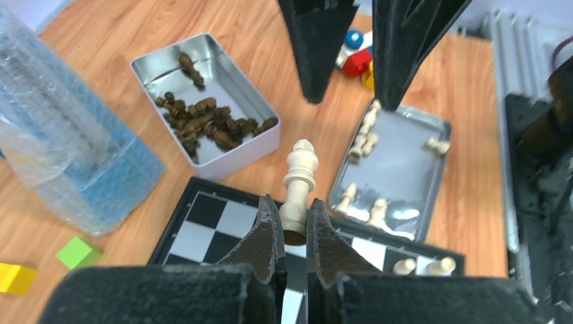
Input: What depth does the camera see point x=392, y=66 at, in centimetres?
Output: Point x=392, y=66 sits about 14.1 centimetres away.
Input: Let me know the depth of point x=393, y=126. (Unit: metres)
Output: 0.438 metres from the camera.
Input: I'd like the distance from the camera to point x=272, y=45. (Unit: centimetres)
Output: The camera is 51.1 centimetres from point x=272, y=45.
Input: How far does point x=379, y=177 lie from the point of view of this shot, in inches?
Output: Point x=379, y=177 sits about 15.7 inches away.
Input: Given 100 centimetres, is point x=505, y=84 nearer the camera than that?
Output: yes
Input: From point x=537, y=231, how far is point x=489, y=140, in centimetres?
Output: Straight line: 13.4 centimetres.
